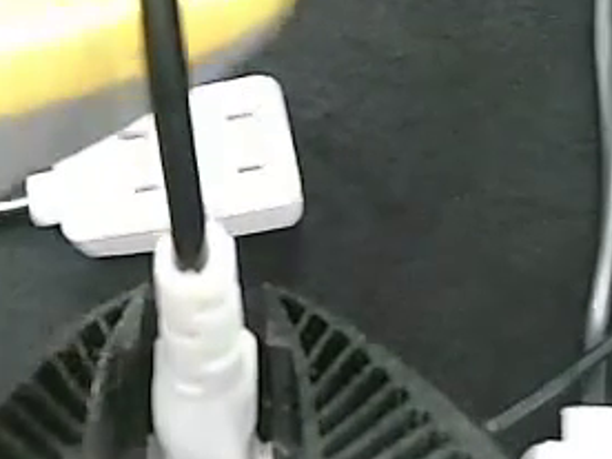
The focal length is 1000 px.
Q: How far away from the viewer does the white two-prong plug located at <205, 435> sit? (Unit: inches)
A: Depth: 4.6 inches.
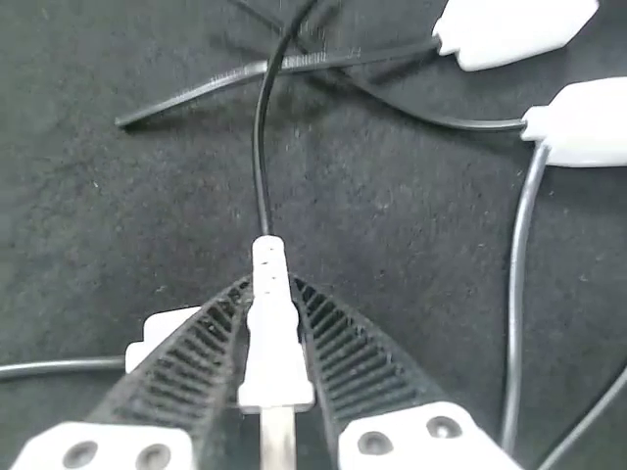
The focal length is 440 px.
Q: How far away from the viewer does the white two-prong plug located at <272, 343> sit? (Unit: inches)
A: Depth: 4.3 inches.
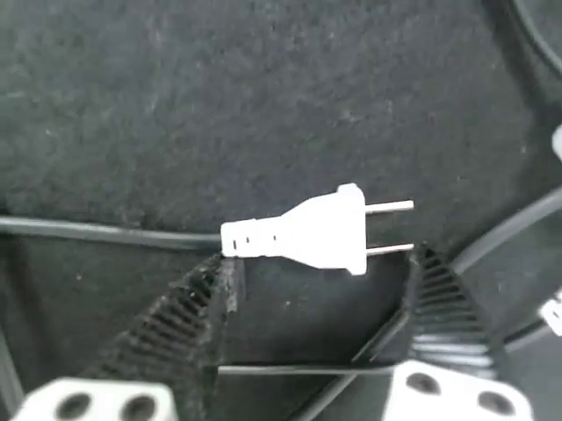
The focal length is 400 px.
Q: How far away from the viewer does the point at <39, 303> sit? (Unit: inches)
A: Depth: 4.4 inches.
